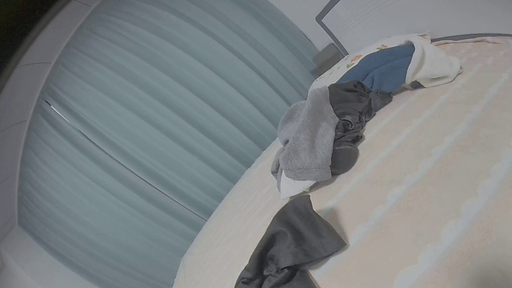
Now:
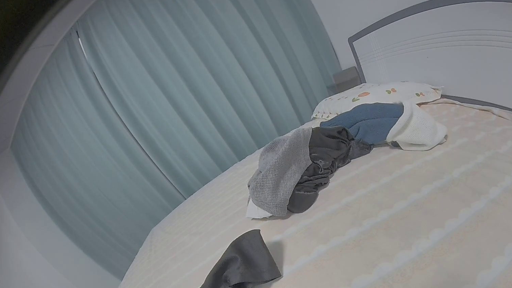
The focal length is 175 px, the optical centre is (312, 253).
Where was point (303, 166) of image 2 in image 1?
[332, 122]
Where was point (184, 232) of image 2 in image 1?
[214, 246]
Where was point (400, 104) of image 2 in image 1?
[409, 43]
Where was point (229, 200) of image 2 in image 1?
[254, 198]
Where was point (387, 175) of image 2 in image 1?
[426, 109]
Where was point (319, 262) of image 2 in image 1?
[403, 205]
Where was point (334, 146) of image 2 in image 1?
[355, 99]
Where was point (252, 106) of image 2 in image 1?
[245, 113]
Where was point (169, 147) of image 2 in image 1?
[176, 176]
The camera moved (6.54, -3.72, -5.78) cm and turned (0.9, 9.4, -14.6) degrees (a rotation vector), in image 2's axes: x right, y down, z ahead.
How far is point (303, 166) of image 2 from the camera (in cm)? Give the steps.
Match in image 1: (332, 122)
Lens distortion: too large to triangulate
Estimated depth ~ 33.5 cm
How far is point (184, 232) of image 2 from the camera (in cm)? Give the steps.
Match in image 1: (214, 246)
Lens distortion: too large to triangulate
Estimated depth ~ 58.1 cm
